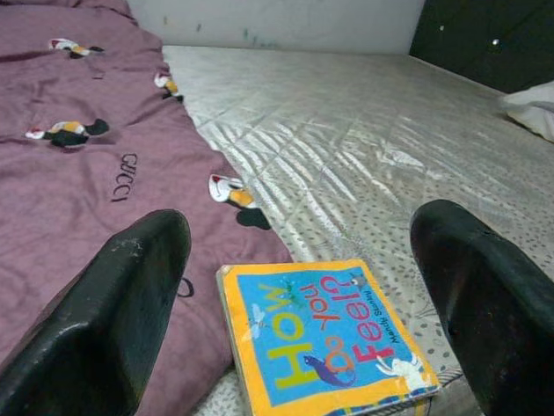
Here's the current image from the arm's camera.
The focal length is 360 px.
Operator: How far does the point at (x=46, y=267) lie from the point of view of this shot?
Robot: It's about 33 centimeters away.
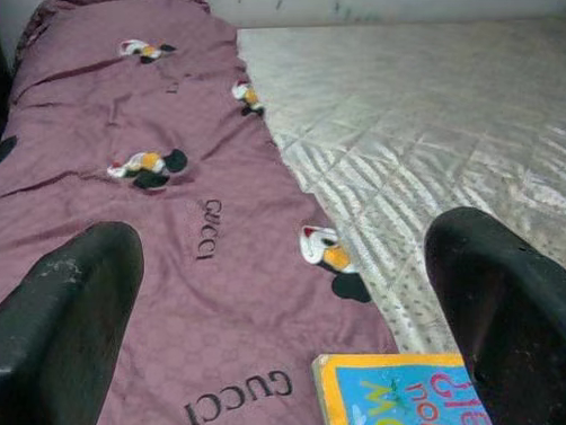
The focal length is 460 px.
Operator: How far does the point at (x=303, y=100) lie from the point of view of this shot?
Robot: It's about 95 centimeters away.
